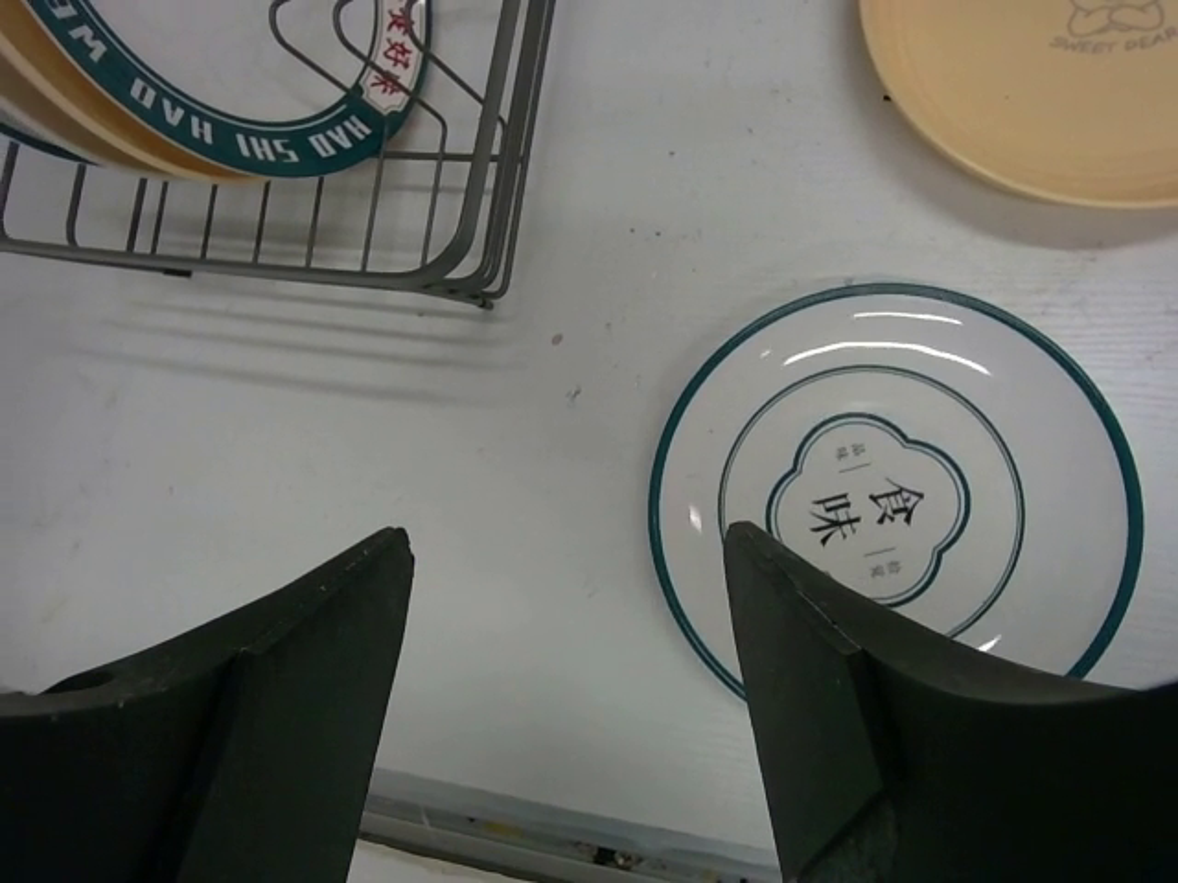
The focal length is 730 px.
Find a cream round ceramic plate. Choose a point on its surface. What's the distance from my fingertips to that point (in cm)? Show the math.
Where the fingertips would meet: at (567, 541), depth ≈ 14.9 cm
Cream round ceramic plate: at (902, 431), depth ≈ 29.6 cm
Forward = object depth - fingertip depth = 29.6 - 14.9 = 14.7 cm
Right of the fingertips ≈ 13.2 cm
Down from the fingertips ≈ -2.6 cm
Distance = √(forward² + right² + down²) = √(14.7² + 13.2² + (-2.6)²) = 19.9 cm
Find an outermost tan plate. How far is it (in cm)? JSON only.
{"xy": [39, 63], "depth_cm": 23.0}
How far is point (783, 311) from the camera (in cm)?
31.2
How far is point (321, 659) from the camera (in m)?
0.100
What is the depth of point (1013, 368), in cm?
28.8
